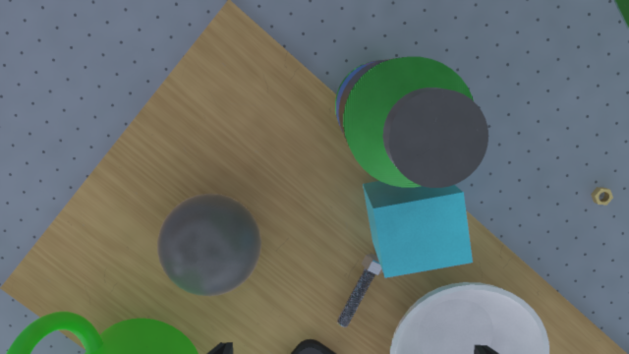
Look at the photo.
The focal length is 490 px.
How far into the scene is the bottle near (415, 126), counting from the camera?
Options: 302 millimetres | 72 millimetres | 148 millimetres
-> 148 millimetres
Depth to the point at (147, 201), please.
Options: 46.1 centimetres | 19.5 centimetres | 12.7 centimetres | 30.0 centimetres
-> 30.0 centimetres
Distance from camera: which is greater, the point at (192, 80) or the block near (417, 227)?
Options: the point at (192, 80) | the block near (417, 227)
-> the point at (192, 80)
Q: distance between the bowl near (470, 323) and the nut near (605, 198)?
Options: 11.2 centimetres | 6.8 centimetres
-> 11.2 centimetres
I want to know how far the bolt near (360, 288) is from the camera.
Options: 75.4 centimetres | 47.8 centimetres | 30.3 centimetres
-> 30.3 centimetres
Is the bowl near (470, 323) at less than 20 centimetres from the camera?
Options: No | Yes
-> No
